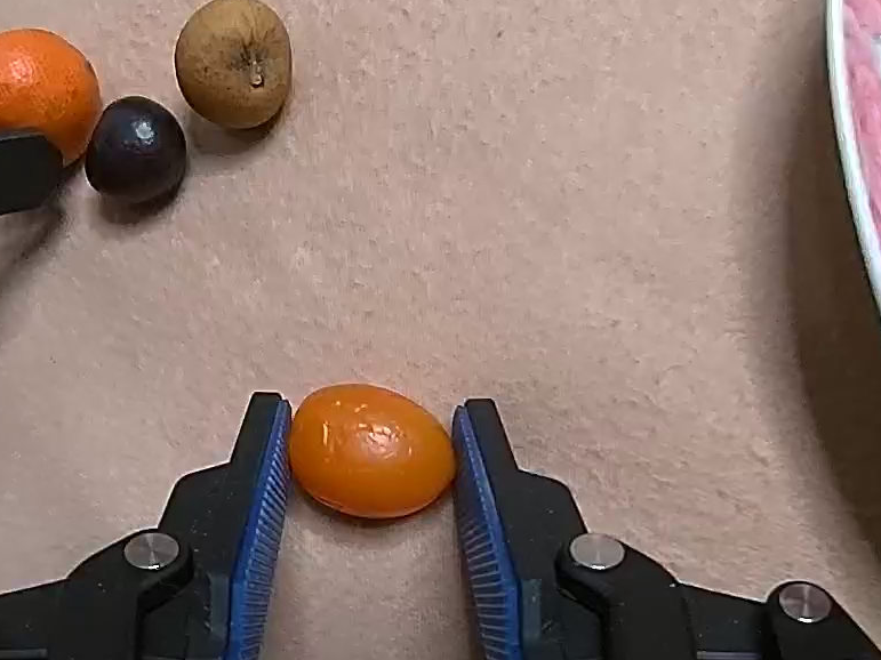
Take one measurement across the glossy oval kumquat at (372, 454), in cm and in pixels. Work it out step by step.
True size: about 2.4 cm
Endpoints: (372, 385), (372, 522)
Size in the image = 522 - 385 = 137 px
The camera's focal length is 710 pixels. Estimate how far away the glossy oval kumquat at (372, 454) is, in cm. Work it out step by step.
Distance from the camera = focal length * true size / size in the image = 710 * 2.4 / 137 = 12.4 cm
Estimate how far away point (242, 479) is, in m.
0.096
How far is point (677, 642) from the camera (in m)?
0.060
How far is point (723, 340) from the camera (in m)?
0.117
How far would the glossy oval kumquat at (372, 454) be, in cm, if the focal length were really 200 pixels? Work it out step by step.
Distance from the camera = focal length * true size / size in the image = 200 * 2.4 / 137 = 3.5 cm
